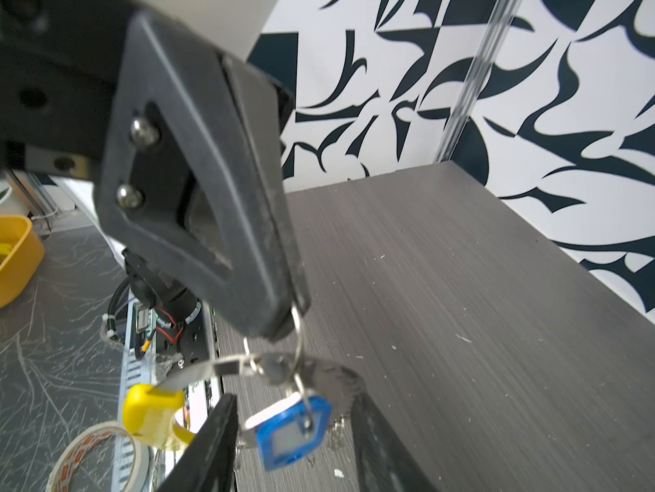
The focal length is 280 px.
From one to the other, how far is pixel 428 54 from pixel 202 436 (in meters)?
0.800

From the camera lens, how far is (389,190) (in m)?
0.719

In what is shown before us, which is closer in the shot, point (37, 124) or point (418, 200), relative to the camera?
point (37, 124)

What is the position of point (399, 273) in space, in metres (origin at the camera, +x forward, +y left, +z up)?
(0.540, -0.131, -0.050)

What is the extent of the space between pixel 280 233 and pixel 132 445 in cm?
38.7

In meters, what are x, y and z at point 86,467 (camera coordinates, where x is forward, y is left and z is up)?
(0.282, 0.276, -0.237)

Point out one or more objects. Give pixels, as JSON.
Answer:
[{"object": "beige hoop", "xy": [99, 455]}, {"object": "blue key", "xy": [290, 429]}]

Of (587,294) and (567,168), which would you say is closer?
(587,294)

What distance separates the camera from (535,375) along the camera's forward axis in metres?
0.442

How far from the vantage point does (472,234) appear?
640mm

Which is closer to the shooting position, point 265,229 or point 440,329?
point 265,229

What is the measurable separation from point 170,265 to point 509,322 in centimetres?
55.9

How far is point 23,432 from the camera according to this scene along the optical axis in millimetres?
293

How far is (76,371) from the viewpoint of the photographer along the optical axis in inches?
13.56

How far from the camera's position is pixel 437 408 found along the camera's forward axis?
39.0 centimetres

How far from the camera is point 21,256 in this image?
0.397 metres

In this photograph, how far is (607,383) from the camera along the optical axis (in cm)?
45.0

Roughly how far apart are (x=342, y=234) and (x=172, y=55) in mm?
534
